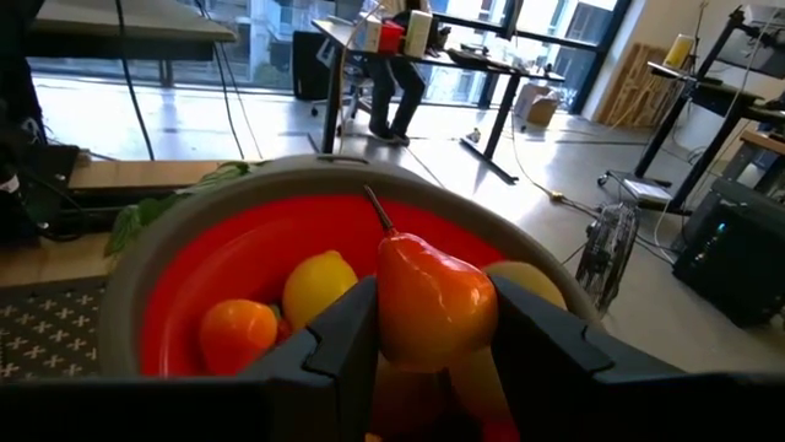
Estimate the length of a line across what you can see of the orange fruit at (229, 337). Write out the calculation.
Actual span ~ 3.2 cm
Opposite edges: (199, 337), (276, 337)
Span in the image = 276 - 199 = 77 px
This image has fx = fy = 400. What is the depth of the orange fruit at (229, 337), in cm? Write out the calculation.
Distance from the camera = focal length * actual span / span in the image = 400 * 3.2 / 77 = 16.6 cm
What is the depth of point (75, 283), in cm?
23.0
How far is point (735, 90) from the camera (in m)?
2.40
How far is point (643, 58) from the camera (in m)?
4.54
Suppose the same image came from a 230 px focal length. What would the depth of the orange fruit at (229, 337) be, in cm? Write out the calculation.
Distance from the camera = focal length * actual span / span in the image = 230 * 3.2 / 77 = 9.6 cm
